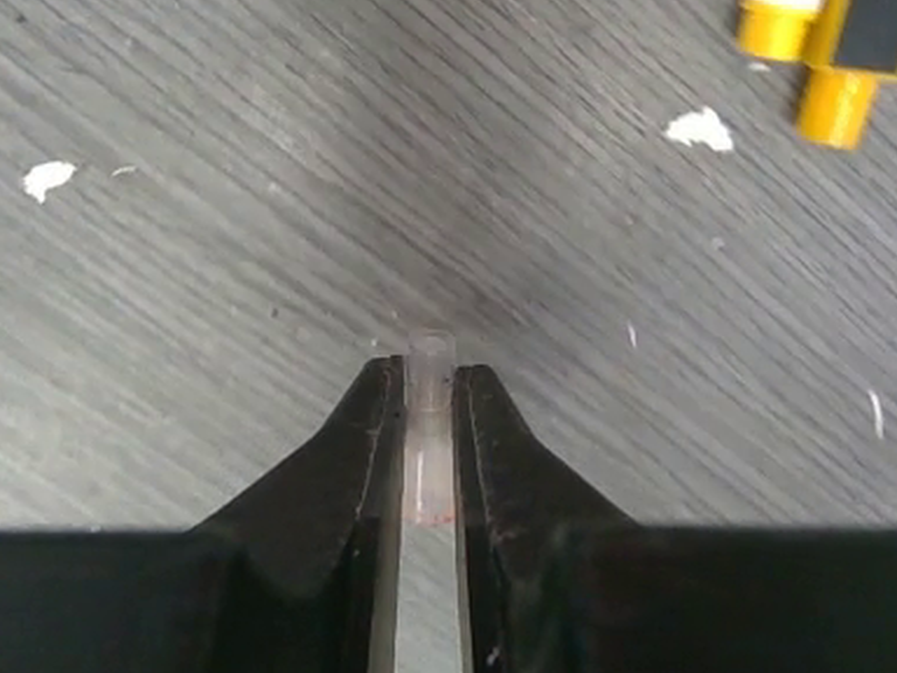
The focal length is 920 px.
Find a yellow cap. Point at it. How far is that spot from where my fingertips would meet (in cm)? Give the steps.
Where the fingertips would meet: pixel (429, 382), depth ≈ 14.9 cm
Yellow cap: pixel (837, 99), depth ≈ 13.5 cm
Ahead = object depth − fingertip depth = 13.5 − 14.9 = -1.4 cm
Right of the fingertips ≈ 6.0 cm
Down from the fingertips ≈ -4.3 cm
Distance = √(ahead² + right² + down²) = √((-1.4)² + 6.0² + (-4.3)²) = 7.5 cm
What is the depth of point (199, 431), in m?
0.170
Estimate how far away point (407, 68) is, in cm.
14.3
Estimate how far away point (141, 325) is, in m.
0.162
